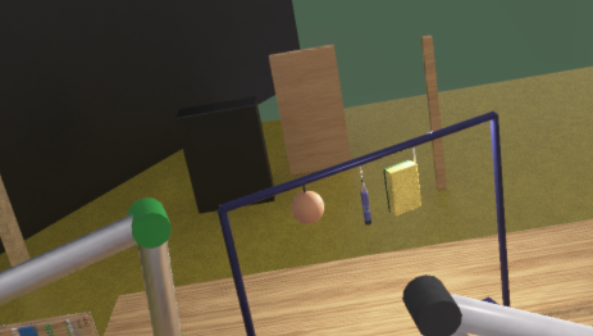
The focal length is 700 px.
Please report the distance between the lens and the ball seen at <308, 207>.
a) 117.4 centimeters b) 41.1 centimeters c) 58.3 centimeters d) 82.7 centimeters
a
Please report the distance between the lens and the sponge seen at <402, 187>.
a) 127.2 centimeters b) 61.7 centimeters
a
Please report the distance between the lens and point <267, 281>.
a) 376.0 centimeters b) 179.7 centimeters c) 85.8 centimeters d) 41.0 centimeters
b
Please report the distance between the lens and point <158, 321>.
a) 136.4 centimeters b) 93.7 centimeters c) 289.0 centimeters d) 198.6 centimeters
a
Please report the distance between the lens and point <534, 318>.
a) 341.3 centimeters b) 97.0 centimeters c) 181.9 centimeters d) 640.3 centimeters
b
Please report the distance between the lens and point <464, 304>.
a) 45.8 centimeters b) 200.2 centimeters c) 95.8 centimeters
c
What depth does the camera see point <250, 201> at?
a) 114.6 centimeters b) 211.1 centimeters c) 62.2 centimeters
a
depth of point <506, 319>
a) 95.9 centimeters b) 189.2 centimeters
a
